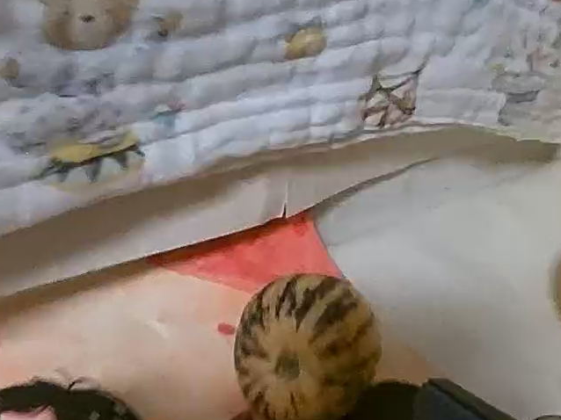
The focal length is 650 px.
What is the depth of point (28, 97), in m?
0.173
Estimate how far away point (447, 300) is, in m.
0.276
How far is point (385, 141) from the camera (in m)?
0.282
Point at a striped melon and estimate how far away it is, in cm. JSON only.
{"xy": [307, 351], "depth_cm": 19.9}
